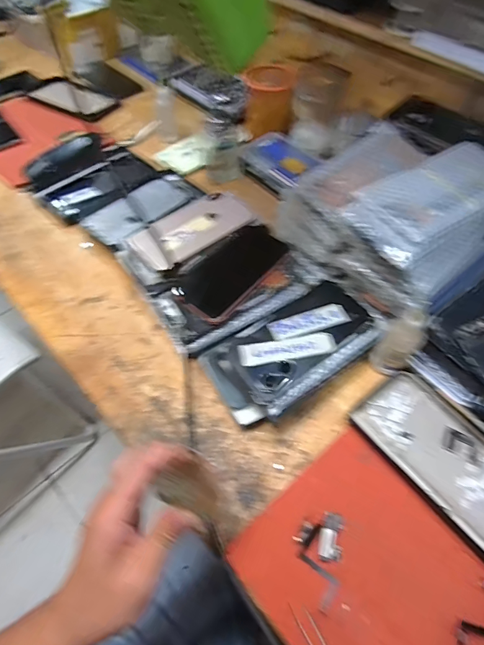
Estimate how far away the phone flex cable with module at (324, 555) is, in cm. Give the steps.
Opposite edges: (330, 512), (322, 611)
Real size across the line of sight ~ 8.5 cm
Size in the image = sqrt((330 - 322)**2 + (611 - 512)**2) = 99 px
Focal length ~ 390 px
Distance = focal length * real size / size in the image = 390 * 8.5 / 99 = 33.5 cm
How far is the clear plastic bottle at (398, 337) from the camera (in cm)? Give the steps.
Opposite edges: (425, 313), (373, 368)
Real size across the line of sight ~ 8.0 cm
Size in the image = sqrt((425 - 373)**2 + (368 - 313)**2) = 76 px
Distance = focal length * real size / size in the image = 390 * 8.0 / 76 = 41.1 cm
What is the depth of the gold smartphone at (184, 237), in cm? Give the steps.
Opposite edges: (140, 259), (241, 200)
Real size across the line of sight ~ 15.4 cm
Size in the image = sqrt((241 - 140)**2 + (259 - 200)**2) = 117 px
Distance = focal length * real size / size in the image = 390 * 15.4 / 117 = 51.3 cm
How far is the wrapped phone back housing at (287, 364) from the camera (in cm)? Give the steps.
Opposite edges: (221, 399), (366, 311)
Real size across the line of sight ~ 18.5 cm
Size in the image = sqrt((366 - 221)**2 + (399 - 311)**2) = 170 px
Distance = focal length * real size / size in the image = 390 * 18.5 / 170 = 42.4 cm
